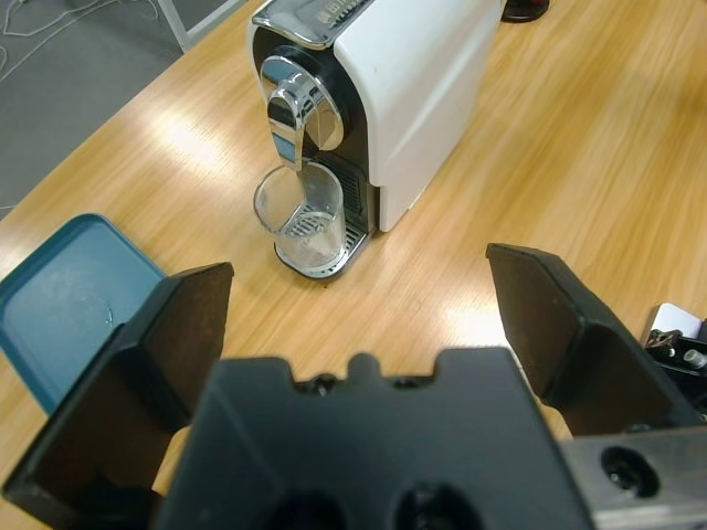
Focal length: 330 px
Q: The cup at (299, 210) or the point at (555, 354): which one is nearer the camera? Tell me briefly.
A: The closer one is the point at (555, 354).
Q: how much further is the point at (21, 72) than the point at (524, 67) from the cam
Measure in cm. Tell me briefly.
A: Around 116.5 centimetres deeper.
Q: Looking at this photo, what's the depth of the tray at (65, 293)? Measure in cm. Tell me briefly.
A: The camera is 35.9 centimetres from the tray at (65, 293).
